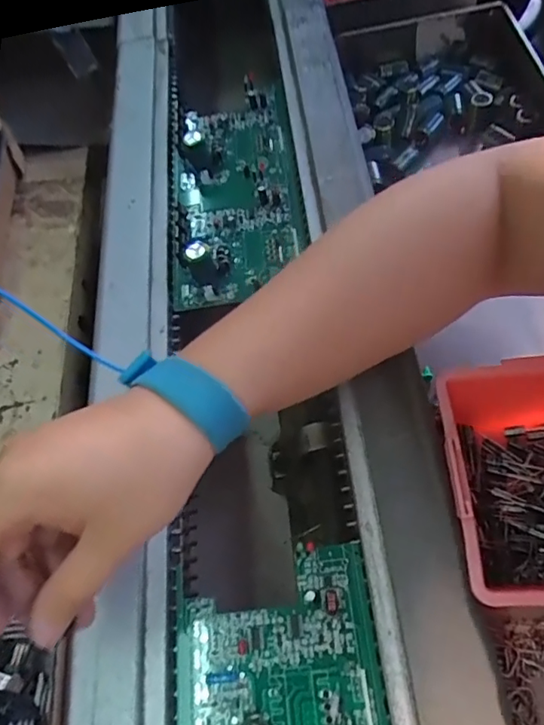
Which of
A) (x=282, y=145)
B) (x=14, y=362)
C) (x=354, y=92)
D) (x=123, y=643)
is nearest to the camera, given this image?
(x=123, y=643)

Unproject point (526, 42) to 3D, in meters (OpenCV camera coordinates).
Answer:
(0.200, -0.251, 0.425)

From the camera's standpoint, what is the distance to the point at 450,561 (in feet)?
0.823

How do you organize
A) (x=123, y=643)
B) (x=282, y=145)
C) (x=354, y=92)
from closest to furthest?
(x=123, y=643) < (x=282, y=145) < (x=354, y=92)

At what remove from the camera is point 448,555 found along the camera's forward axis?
0.828 feet

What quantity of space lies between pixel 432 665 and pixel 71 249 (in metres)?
0.372

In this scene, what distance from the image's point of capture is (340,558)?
0.272 m

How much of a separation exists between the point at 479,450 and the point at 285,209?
210 millimetres

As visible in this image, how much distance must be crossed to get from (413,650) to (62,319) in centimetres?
30.6

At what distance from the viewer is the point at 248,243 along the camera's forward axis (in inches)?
14.97

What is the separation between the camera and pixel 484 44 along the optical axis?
465mm

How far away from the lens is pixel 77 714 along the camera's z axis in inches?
9.56

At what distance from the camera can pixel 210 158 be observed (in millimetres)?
417

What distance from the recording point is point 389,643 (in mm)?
245

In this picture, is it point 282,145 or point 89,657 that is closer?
point 89,657

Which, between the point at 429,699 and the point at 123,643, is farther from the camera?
the point at 123,643

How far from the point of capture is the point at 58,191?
460 millimetres

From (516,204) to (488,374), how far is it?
88 millimetres

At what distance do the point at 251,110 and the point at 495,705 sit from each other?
43.1cm

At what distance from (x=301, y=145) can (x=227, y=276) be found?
0.407ft

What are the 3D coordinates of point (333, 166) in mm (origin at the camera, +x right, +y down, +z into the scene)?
(44, -141, 388)

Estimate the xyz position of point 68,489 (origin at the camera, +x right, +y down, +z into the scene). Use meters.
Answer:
(-0.072, 0.045, 0.192)

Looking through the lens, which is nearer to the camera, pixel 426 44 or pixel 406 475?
pixel 406 475
